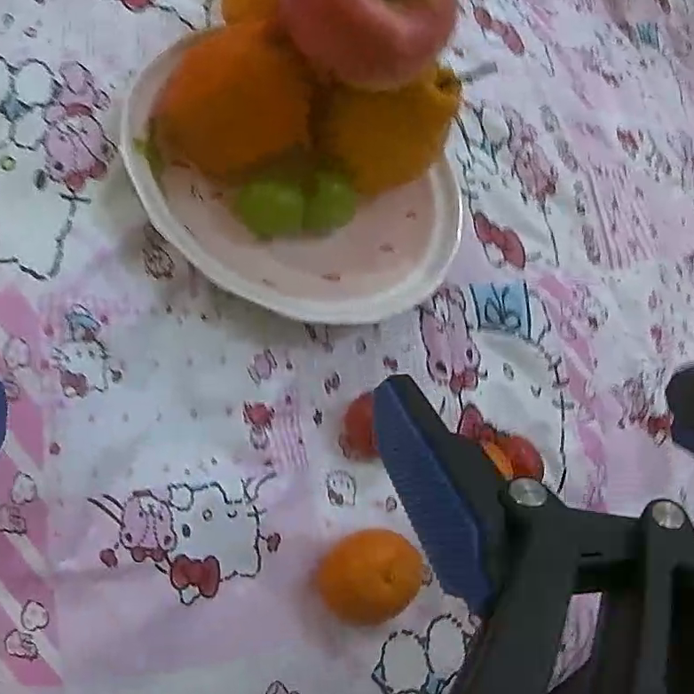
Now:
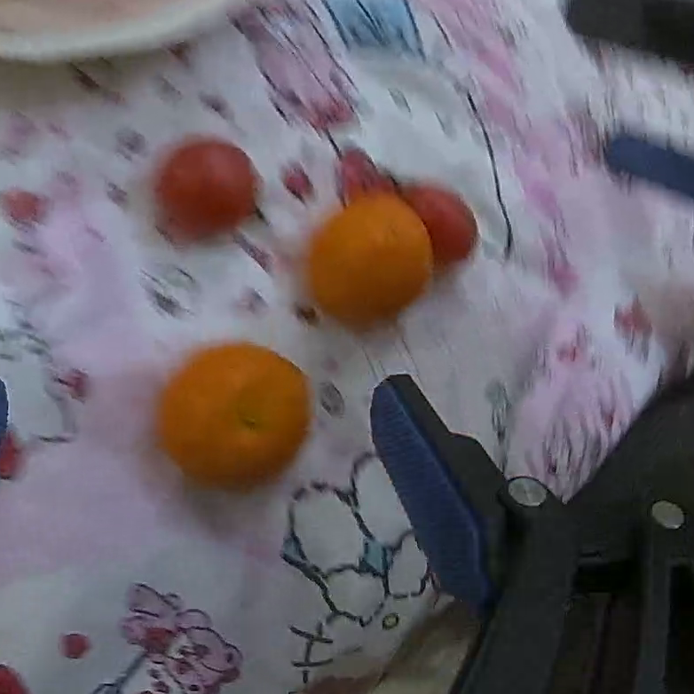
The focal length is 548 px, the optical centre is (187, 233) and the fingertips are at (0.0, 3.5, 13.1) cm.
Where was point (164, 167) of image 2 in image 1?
[350, 404]
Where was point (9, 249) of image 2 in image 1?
[244, 442]
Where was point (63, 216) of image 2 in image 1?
[282, 426]
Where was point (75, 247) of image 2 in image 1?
[287, 449]
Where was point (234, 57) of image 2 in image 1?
[410, 331]
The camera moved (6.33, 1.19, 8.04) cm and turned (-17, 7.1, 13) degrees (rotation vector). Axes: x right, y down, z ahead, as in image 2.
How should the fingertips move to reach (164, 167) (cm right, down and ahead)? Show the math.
In image 1: (350, 404)
Lens distortion: too large to triangulate
Depth by eye ≈ 17.3 cm
Right of the camera = (x - centre x) × depth / focal length = (164 - 187) × 17.3 / 548 = -0.7 cm
Down from the camera = (y - centre y) × depth / focal length = (167 - 233) × 17.3 / 548 = -2.1 cm
From the fingertips = (right, down, depth) - fingertips = (-0.7, -2.1, 17.3) - (0.0, 3.5, 13.1) = (-0.7, -5.6, 4.2) cm
Would closing now pinch that exact spot? no
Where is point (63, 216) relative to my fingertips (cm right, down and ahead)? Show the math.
In image 1: (282, 426)
Lens distortion: too large to triangulate
Depth by eye ≈ 17.2 cm
Right of the camera = (x - centre x) × depth / focal length = (63 - 187) × 17.2 / 548 = -3.9 cm
Down from the camera = (y - centre y) × depth / focal length = (216 - 233) × 17.2 / 548 = -0.5 cm
From the fingertips = (right, down, depth) - fingertips = (-3.9, -0.5, 17.2) - (0.0, 3.5, 13.1) = (-3.9, -4.0, 4.1) cm
Would closing now pinch that exact spot? no
